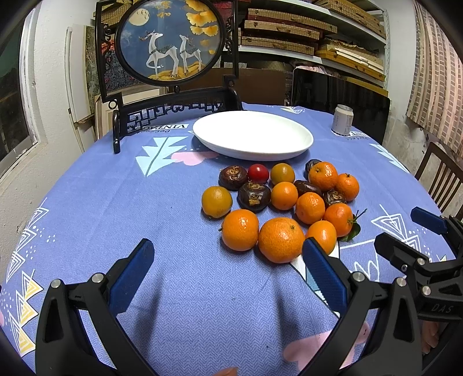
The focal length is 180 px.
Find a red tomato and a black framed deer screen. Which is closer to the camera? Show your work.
Red tomato: at (258, 173), depth: about 24.9 cm
Black framed deer screen: at (171, 40), depth: about 32.4 cm
Depths: 24.9 < 32.4
Closer to the camera: red tomato
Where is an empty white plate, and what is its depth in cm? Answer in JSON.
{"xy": [253, 135], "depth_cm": 39.2}
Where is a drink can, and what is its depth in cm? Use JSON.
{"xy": [342, 119], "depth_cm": 43.3}
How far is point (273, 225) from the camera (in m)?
0.155
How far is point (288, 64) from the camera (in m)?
1.053
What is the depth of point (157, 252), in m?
0.170
